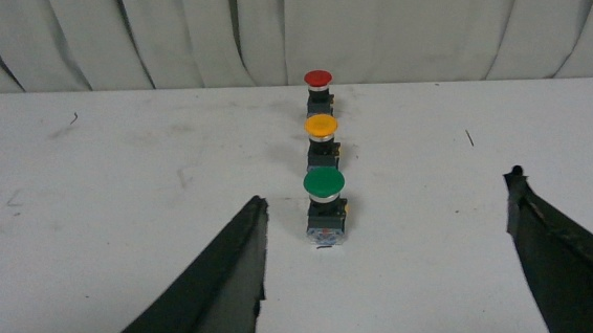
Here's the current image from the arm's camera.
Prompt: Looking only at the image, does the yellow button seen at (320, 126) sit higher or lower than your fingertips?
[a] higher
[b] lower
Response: a

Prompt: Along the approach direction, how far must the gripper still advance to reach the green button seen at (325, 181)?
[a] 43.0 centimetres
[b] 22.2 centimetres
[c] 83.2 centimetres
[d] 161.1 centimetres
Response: b

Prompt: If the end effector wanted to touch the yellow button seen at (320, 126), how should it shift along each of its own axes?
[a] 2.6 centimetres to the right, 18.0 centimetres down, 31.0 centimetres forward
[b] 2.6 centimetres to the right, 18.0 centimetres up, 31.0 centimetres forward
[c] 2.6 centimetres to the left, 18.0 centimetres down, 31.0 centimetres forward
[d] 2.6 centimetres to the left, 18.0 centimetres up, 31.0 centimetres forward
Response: c

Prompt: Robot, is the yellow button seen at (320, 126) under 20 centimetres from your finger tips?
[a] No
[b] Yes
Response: a

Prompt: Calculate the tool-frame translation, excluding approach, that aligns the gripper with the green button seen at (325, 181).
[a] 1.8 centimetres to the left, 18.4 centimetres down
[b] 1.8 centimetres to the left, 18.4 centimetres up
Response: a

